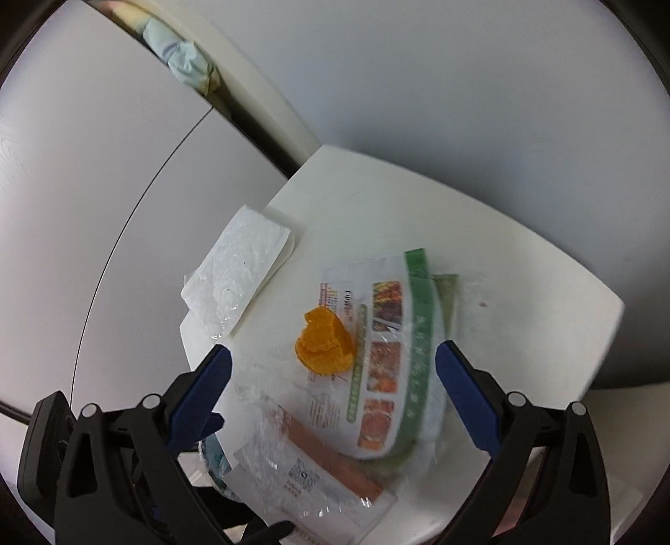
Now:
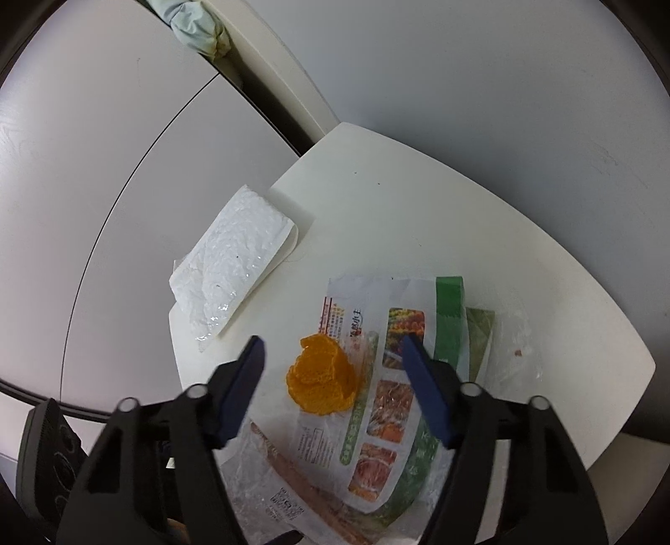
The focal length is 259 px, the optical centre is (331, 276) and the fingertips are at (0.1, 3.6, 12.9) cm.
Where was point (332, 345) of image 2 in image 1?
[330, 317]
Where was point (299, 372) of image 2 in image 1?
[305, 342]
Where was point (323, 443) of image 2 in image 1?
[330, 406]
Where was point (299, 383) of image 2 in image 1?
[306, 351]
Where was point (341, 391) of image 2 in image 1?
[341, 356]
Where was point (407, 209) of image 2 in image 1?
[381, 207]
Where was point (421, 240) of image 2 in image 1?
[393, 228]
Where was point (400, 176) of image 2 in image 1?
[373, 183]
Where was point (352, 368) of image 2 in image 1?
[349, 335]
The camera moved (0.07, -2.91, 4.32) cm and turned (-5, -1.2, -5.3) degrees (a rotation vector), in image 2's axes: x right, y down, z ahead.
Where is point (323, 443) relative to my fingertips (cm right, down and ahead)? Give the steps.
In image 1: (330, 406)
Lens distortion: too large to triangulate
Estimated depth: about 15.0 cm
Right of the camera: about -0.6 cm
Down from the camera: about 11.4 cm
Offset = (right, down, depth) - fingertips = (-0.6, 11.4, 15.0) - (0.1, 3.6, 12.9) = (-0.7, 7.8, 2.1) cm
Would the fingertips close on that exact spot? no
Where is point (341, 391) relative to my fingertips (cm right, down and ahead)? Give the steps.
In image 1: (341, 356)
Lens distortion: too large to triangulate
Estimated depth: about 14.2 cm
Right of the camera: about 0.6 cm
Down from the camera: about 6.8 cm
Offset = (right, down, depth) - fingertips = (0.6, 6.8, 14.2) - (0.1, 3.6, 12.9) = (0.5, 3.2, 1.3) cm
Would the fingertips close on that exact spot? no
